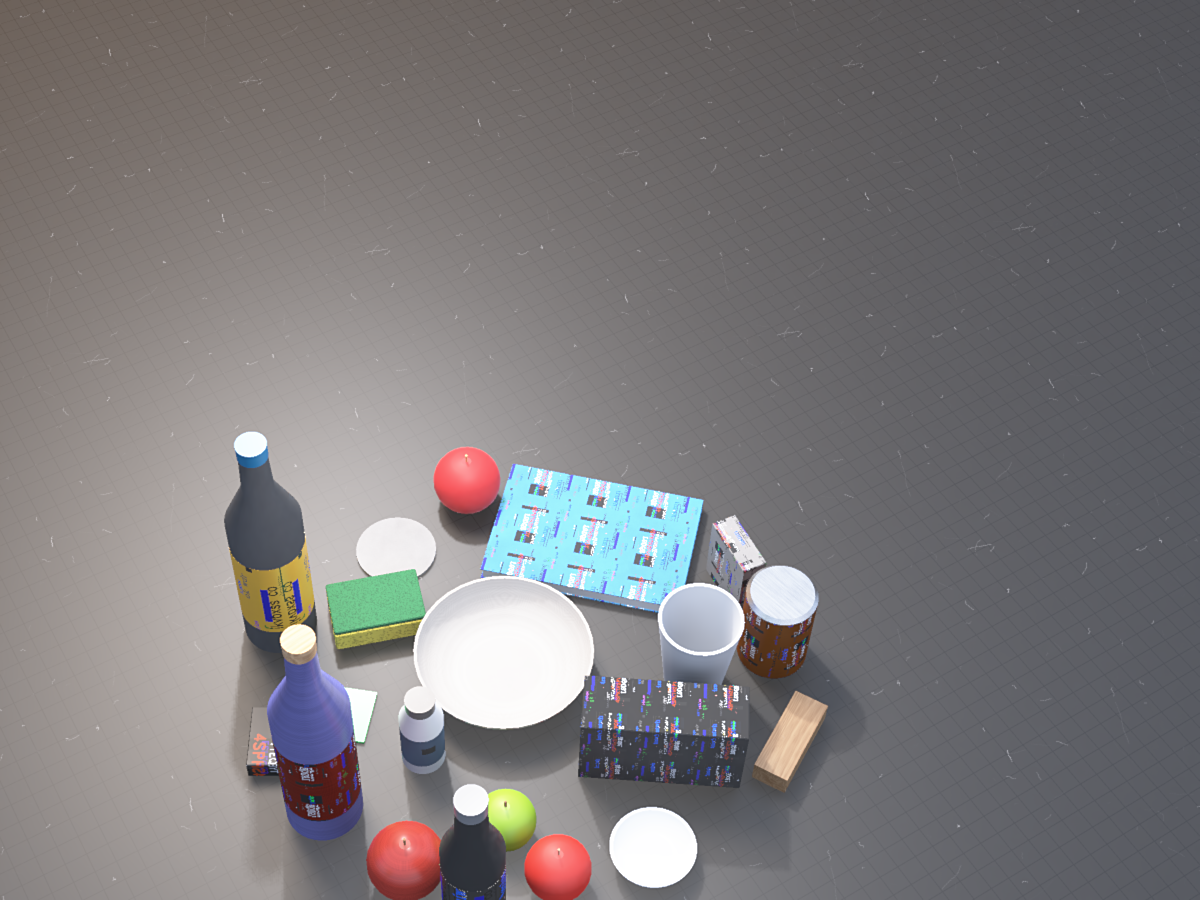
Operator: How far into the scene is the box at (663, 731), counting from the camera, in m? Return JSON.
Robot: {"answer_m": 1.79}
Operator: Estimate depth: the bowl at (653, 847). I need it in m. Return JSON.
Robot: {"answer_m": 1.82}
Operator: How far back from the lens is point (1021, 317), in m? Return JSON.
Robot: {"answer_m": 2.29}
